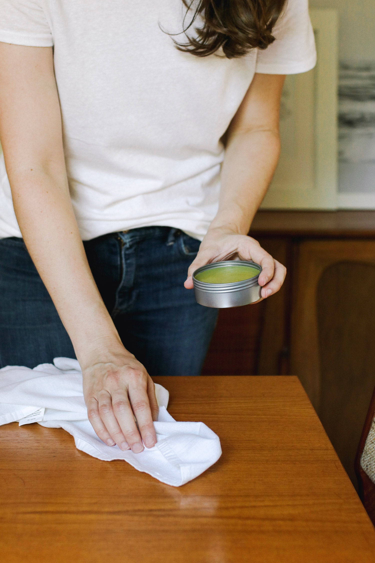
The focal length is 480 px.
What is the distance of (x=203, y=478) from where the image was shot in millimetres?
562

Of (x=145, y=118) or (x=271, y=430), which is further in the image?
(x=145, y=118)

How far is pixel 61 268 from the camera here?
742 mm

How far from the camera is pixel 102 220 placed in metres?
0.92

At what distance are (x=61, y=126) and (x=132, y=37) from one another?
19 cm

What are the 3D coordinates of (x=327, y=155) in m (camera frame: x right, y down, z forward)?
(0.54, -0.49, 1.85)

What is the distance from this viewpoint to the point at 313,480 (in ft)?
1.82

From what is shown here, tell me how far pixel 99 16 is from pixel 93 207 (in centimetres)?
32

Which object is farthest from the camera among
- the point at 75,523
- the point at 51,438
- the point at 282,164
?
the point at 282,164

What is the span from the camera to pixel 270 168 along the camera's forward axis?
101 centimetres

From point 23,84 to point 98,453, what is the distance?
1.84 ft

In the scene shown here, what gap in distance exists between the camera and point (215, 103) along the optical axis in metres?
0.91

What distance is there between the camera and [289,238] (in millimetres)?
1615

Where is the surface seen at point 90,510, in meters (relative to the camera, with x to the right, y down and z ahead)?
(-0.10, 0.24, 0.51)

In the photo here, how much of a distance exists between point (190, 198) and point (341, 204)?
3.74ft

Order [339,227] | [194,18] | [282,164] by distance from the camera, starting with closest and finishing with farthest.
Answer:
[194,18]
[339,227]
[282,164]

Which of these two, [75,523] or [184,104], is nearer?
[75,523]

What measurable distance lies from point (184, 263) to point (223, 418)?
398mm

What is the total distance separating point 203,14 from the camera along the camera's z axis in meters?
0.81

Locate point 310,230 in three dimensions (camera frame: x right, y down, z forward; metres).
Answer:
(0.41, -0.17, 1.58)

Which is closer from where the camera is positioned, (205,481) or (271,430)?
(205,481)

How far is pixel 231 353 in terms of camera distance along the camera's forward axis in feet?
5.79

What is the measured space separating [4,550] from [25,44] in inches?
27.0
